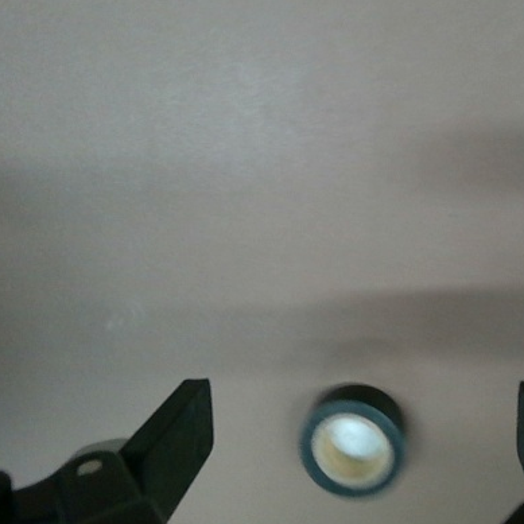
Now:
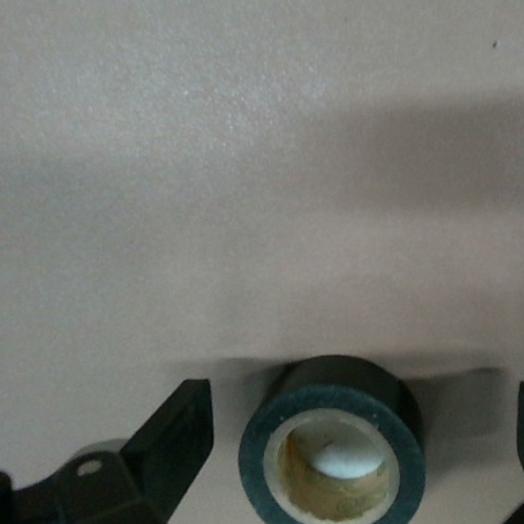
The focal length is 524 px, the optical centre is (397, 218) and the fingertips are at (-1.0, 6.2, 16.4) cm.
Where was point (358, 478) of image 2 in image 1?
[365, 454]
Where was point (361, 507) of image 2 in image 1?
[366, 470]
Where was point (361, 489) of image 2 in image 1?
[366, 460]
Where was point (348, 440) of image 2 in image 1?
[360, 432]
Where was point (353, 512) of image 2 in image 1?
[359, 474]
